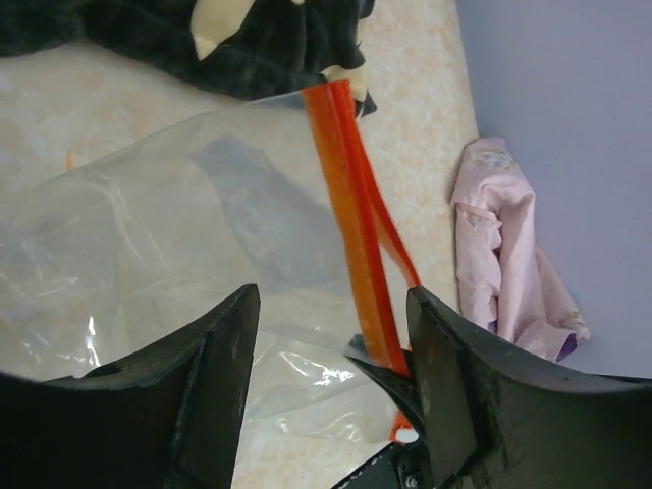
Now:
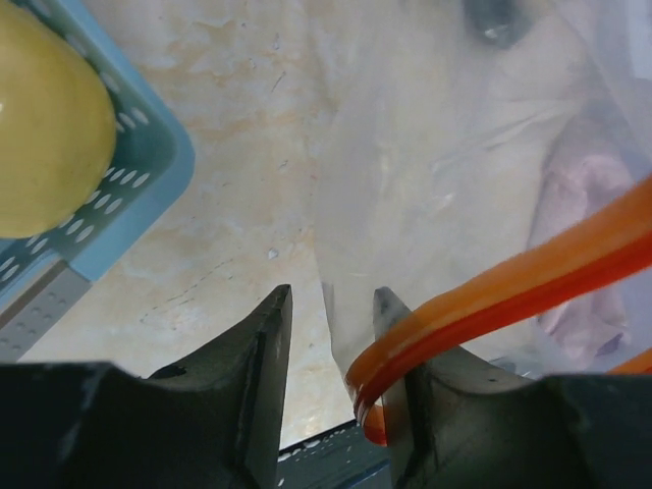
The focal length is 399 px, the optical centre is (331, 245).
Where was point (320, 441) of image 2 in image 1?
out of view
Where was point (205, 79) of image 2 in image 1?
[40, 277]
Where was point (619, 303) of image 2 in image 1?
[569, 300]
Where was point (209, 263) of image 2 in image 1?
hidden
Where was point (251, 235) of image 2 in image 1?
hidden
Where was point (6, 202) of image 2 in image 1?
out of view
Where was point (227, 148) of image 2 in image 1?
[80, 324]
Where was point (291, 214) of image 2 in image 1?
hidden
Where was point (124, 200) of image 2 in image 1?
out of view
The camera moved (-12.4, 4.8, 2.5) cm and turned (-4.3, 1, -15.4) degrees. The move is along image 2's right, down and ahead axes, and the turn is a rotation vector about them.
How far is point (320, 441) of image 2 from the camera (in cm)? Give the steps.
Match in image 1: out of view, so can't triangulate
Depth: about 35.3 cm
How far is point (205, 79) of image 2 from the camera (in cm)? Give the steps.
Match in image 1: (40, 277)
Lens distortion: small
With the camera's turn undone = (40, 277) rotated by (4.3, -1, 15.4) degrees = (34, 167)
Parallax in x = 34 - 205 = -171 px
Pixels from centre = 34 - 331 = -297 px
Depth = (focal length * move right - pixels from centre * move ahead) / parallax = (399 * (-12.4) - (-297) * 2.5) / (-171) = (-4947.6 - (-742.5)) / (-171) = -4205.1 / (-171) = 24.6 cm
